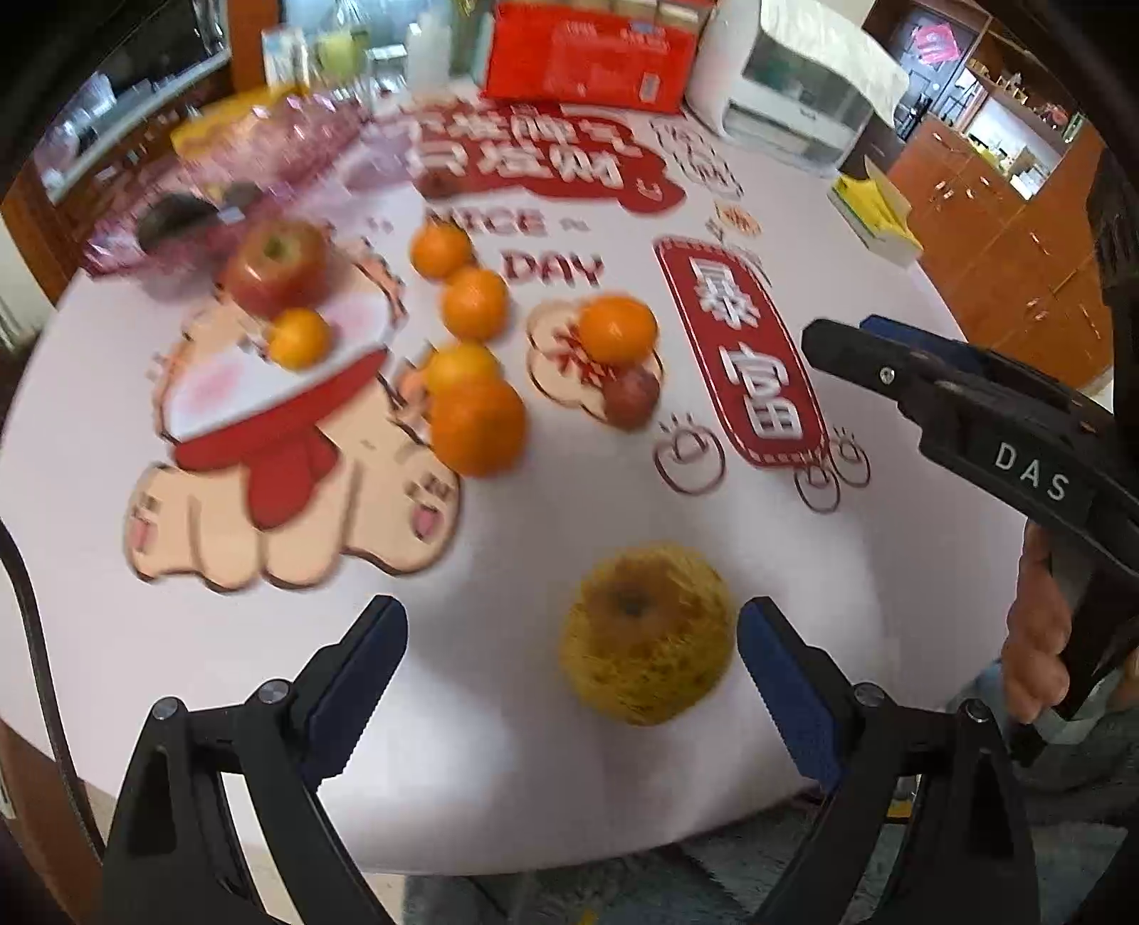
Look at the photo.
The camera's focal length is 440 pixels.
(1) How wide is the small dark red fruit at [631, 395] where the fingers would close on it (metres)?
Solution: approximately 0.029 m
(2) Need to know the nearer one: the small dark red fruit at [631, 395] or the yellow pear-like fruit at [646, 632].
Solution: the yellow pear-like fruit
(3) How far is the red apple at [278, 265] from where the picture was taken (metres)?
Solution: approximately 0.183 m
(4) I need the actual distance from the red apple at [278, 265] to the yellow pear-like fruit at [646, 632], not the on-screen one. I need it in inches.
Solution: approximately 10.2 in
